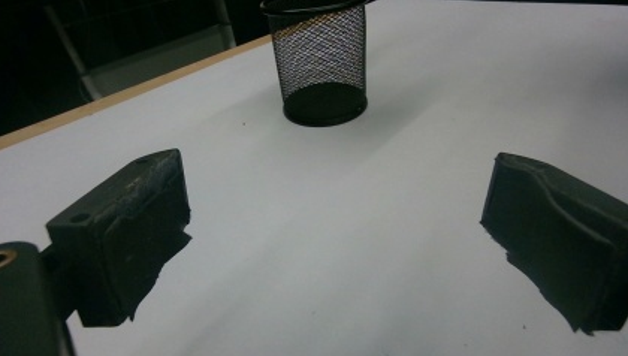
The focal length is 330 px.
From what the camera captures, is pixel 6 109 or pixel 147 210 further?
pixel 6 109

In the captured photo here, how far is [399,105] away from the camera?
0.316m

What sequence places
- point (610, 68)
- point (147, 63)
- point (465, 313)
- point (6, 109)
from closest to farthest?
1. point (465, 313)
2. point (610, 68)
3. point (6, 109)
4. point (147, 63)

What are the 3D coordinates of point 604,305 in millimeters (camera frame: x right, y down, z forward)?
(56, 25, 62)

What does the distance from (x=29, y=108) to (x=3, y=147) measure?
1.274m

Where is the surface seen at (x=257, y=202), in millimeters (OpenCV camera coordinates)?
(-39, 17, 225)

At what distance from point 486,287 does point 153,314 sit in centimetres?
16.8

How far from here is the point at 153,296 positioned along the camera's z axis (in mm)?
174

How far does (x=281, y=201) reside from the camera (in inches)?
8.81

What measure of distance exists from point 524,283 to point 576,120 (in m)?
0.184

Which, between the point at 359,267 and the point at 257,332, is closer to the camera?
the point at 257,332

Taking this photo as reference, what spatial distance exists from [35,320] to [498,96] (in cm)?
35.5

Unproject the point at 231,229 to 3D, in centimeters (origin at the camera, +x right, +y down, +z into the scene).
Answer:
(-5.3, 3.3, 20.8)

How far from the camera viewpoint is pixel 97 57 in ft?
4.868

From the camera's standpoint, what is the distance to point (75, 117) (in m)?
0.410

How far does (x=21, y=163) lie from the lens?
0.304m

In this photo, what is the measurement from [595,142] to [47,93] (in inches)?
68.53

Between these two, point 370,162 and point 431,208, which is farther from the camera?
point 370,162

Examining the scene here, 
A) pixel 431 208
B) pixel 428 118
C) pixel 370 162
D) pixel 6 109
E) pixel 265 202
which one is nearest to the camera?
pixel 431 208

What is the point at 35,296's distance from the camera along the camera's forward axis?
0.050 m

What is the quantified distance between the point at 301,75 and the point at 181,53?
1.678m

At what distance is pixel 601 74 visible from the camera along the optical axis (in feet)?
1.066

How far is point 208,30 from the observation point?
1775 millimetres
